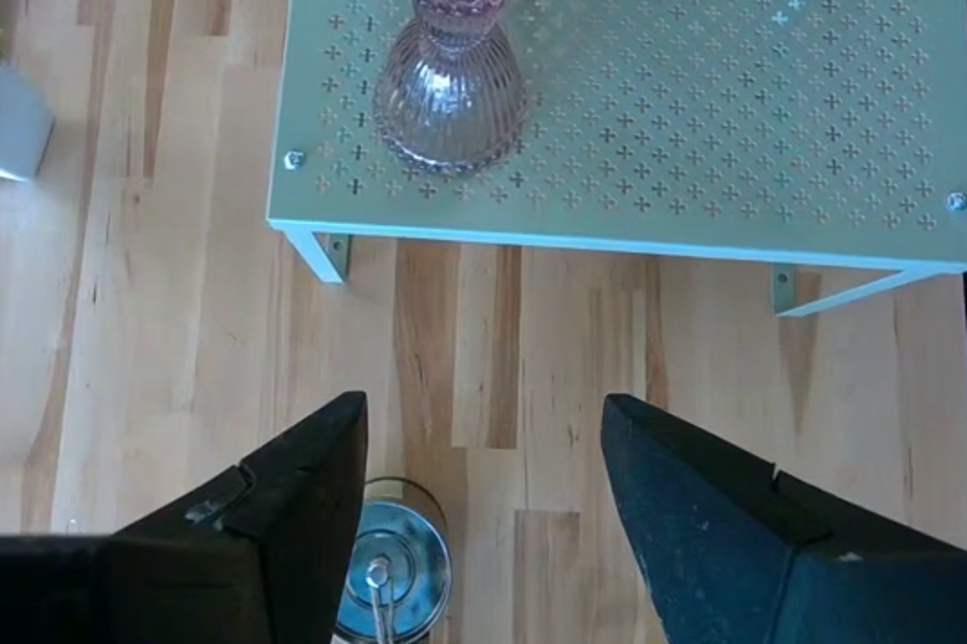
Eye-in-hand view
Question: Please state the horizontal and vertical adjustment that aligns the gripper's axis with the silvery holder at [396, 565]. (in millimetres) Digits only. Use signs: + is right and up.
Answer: (-32, -167)

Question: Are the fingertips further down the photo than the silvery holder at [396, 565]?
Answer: no

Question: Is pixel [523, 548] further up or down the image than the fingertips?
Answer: down

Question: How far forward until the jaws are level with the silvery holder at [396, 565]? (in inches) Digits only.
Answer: 5.9

